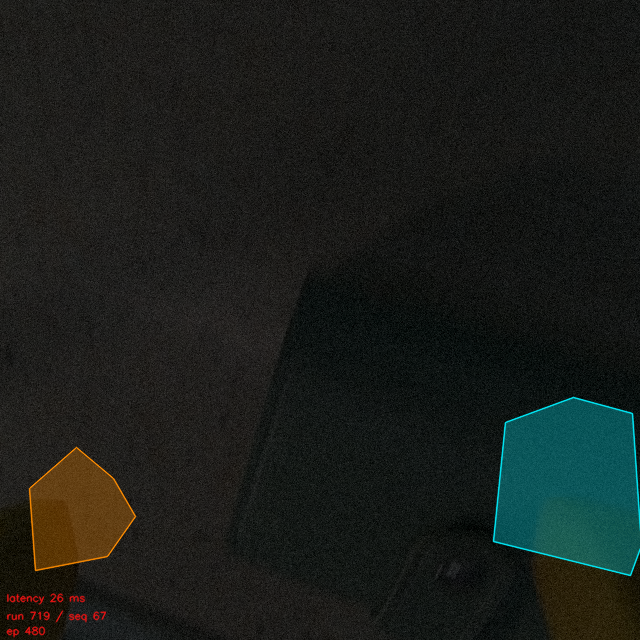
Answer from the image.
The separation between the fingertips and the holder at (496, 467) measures 3 inches.
